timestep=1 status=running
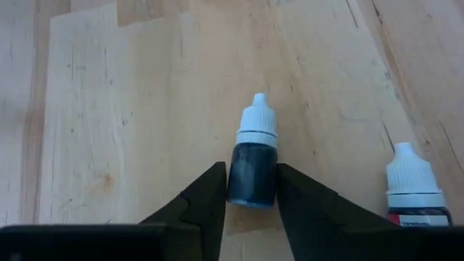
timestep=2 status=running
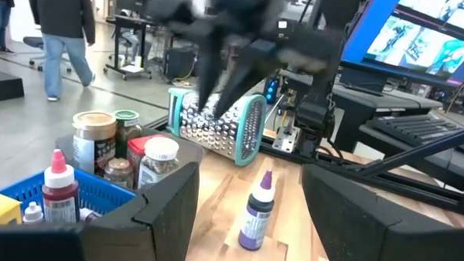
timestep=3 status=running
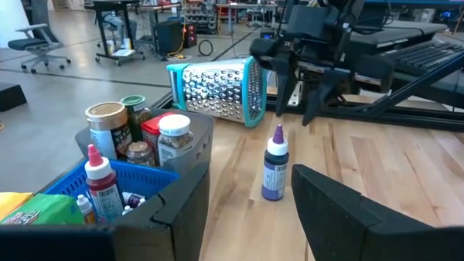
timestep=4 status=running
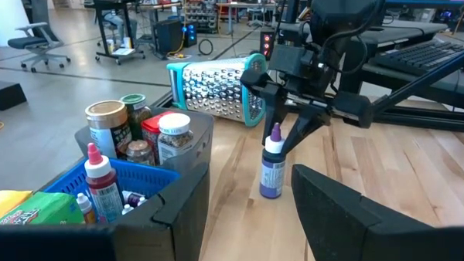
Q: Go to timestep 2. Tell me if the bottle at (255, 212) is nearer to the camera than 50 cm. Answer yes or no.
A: Yes.
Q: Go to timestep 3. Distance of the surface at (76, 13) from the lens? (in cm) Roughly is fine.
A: 574
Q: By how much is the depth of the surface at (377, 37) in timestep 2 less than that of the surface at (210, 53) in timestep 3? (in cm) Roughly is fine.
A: 351
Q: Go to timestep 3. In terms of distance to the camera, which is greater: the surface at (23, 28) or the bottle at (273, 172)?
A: surface at (23, 28)
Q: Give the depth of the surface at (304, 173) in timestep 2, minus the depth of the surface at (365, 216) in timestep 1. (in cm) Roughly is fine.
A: 4
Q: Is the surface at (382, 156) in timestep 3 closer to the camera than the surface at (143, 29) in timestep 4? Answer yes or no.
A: Yes.
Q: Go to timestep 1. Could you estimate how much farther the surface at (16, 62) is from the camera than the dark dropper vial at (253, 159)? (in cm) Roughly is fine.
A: 5
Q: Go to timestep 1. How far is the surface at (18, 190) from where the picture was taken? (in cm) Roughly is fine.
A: 12
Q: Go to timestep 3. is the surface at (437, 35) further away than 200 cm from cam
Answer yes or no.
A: No.
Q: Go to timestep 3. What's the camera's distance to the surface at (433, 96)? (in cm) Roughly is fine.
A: 68
